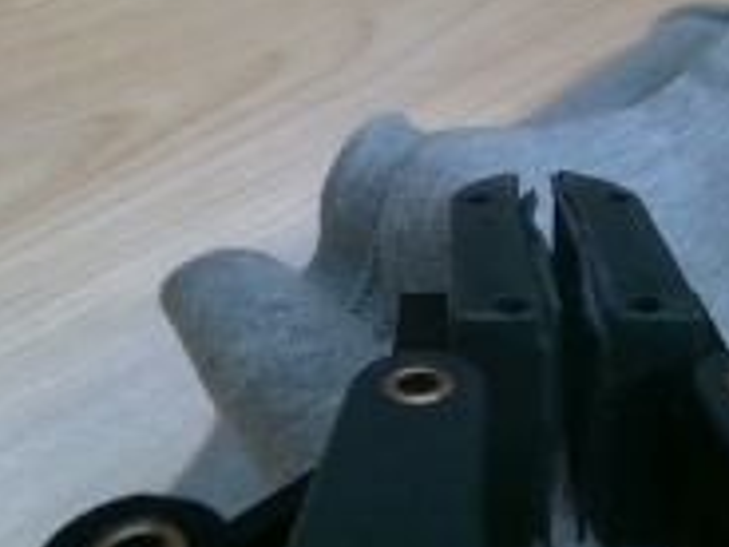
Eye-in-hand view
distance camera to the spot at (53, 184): 8.5 inches
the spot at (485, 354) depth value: 3.1 inches
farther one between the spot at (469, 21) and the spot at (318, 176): the spot at (469, 21)
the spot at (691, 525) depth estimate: 2.9 inches
